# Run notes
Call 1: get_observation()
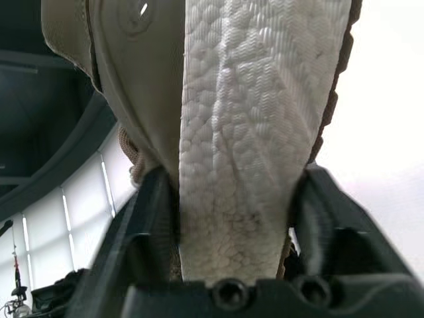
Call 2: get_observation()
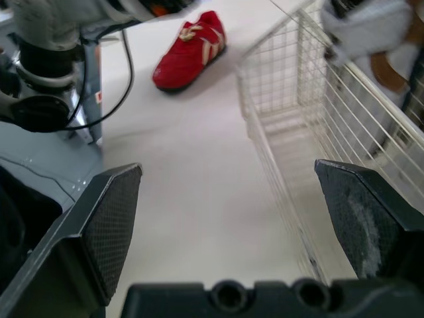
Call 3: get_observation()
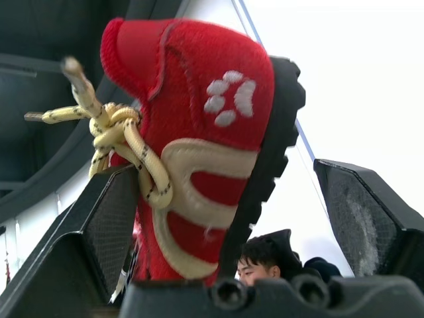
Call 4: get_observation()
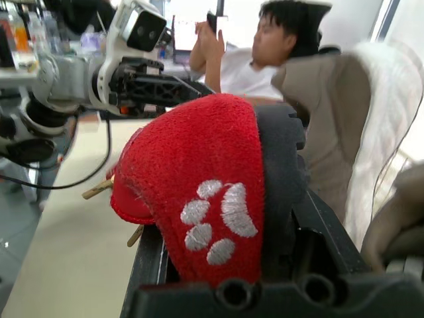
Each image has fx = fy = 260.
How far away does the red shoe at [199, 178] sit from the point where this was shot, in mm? Maybe 58 mm.
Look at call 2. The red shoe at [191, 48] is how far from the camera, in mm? Close to 408 mm.
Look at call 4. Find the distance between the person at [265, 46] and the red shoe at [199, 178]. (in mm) Approximately 972 mm.
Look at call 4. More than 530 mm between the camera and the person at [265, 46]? Yes.
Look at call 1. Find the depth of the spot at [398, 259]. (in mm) 62 mm from the camera.
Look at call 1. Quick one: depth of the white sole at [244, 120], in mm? Approximately 67 mm.
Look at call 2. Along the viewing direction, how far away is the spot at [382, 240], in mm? About 63 mm from the camera.
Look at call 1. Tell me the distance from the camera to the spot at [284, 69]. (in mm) About 65 mm from the camera.
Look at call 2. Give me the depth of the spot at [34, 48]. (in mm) About 270 mm.
